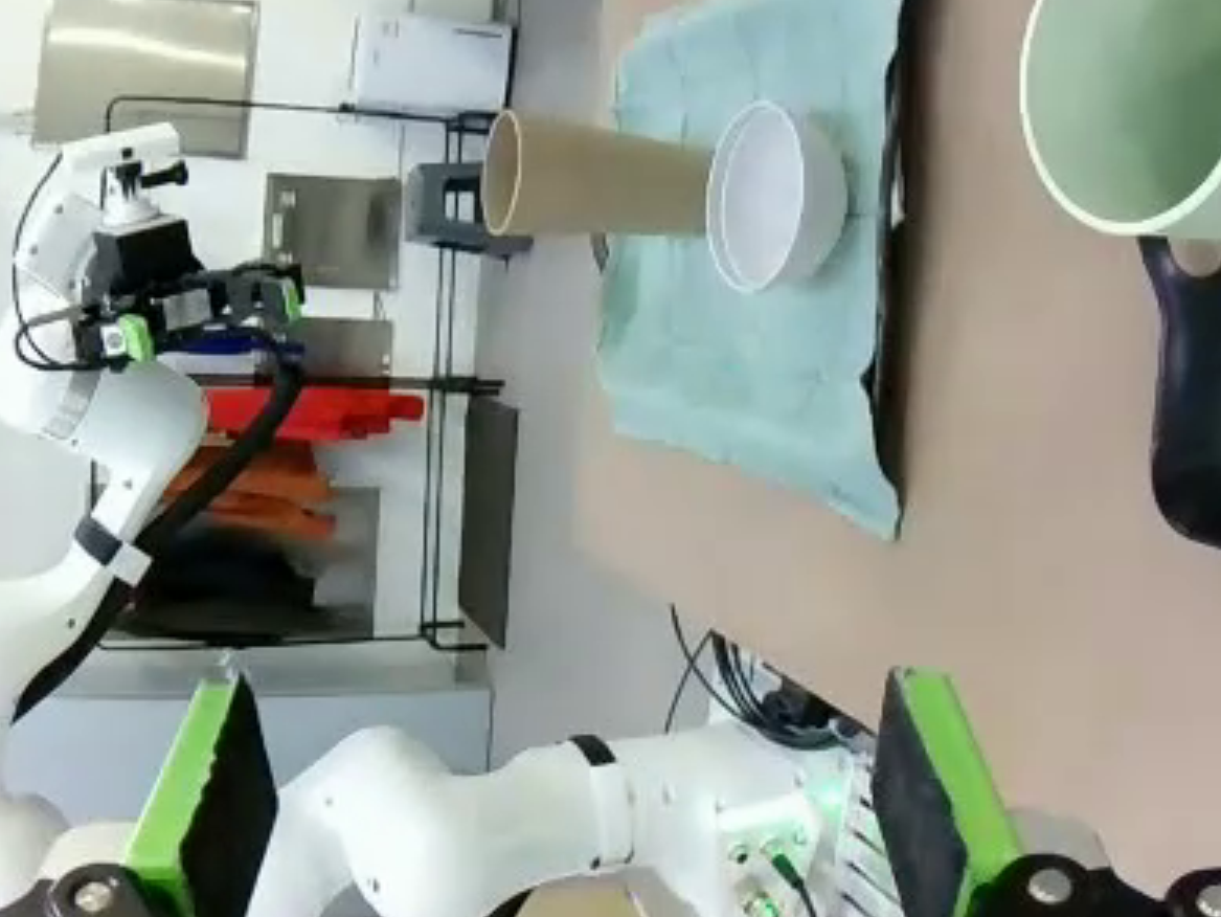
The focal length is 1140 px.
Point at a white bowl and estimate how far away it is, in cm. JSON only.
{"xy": [776, 189], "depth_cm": 67.8}
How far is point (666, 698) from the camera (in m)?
2.826
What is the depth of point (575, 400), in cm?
345.9
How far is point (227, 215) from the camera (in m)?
3.955
